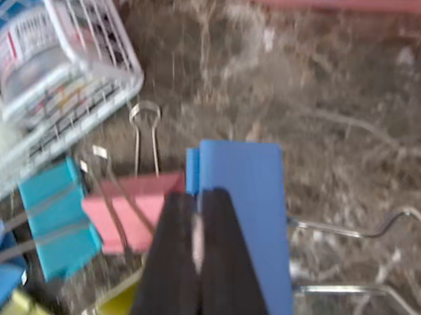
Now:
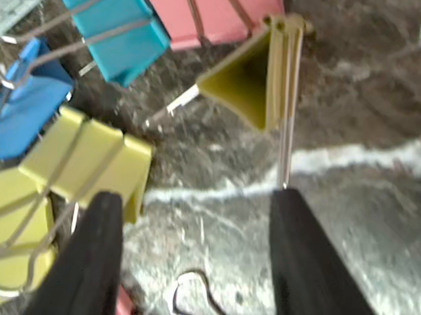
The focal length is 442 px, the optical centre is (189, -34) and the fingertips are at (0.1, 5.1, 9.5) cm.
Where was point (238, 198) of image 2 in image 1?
out of view
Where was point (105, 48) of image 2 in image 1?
[49, 249]
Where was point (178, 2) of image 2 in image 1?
[105, 218]
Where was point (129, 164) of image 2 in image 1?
out of view
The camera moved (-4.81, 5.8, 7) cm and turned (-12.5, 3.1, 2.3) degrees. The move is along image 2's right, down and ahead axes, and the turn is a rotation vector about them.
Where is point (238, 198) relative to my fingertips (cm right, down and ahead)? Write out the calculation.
In image 1: out of view, so can't triangulate
Depth ≈ 18.1 cm
Right of the camera ≈ 2.0 cm
Down from the camera ≈ 8.9 cm
From the fingertips = (right, down, depth) − fingertips = (2.0, 8.9, 18.1) − (0.1, 5.1, 9.5) = (1.9, 3.8, 8.6) cm
Would the fingertips close on that exact spot? no
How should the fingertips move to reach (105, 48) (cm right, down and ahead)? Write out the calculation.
In image 1: (49, 249)
Lens distortion: small, but non-square pixels can throw off triangulation
Depth ≈ 18.8 cm
Right of the camera ≈ -3.6 cm
Down from the camera ≈ 3.3 cm
From the fingertips = (right, down, depth) − fingertips = (-3.6, 3.3, 18.8) − (0.1, 5.1, 9.5) = (-3.7, -1.8, 9.3) cm
Would the fingertips close on that exact spot? no
